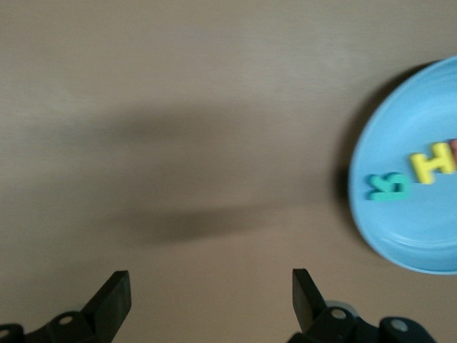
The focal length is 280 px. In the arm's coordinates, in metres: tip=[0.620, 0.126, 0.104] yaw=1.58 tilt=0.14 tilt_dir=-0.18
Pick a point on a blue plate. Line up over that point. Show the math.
Blue plate: pixel (402, 178)
Going straight down, the gripper lands at: (220, 206)
Offset right in the picture ≈ 0.167 m
Offset up in the picture ≈ 0.030 m
Picture right, in the arm's axes = (cos(yaw), sin(yaw)) = (cos(1.58), sin(1.58)) = (-0.009, 1.000)
Picture up, in the arm's axes = (-sin(yaw), cos(yaw)) = (-1.000, -0.009)
Move = offset right × picture right + offset up × picture up = 0.167 × (-0.009, 1.000) + 0.030 × (-1.000, -0.009) = (-0.032, 0.167) m
Target = tip + move = (0.620, 0.126) + (-0.032, 0.167) = (0.588, 0.293) m
Length of the move = √((-0.032)² + 0.167²) = 0.170 m
Lined up to begin with (within 0.02 m)? 0.170 ≥ 0.02, so no
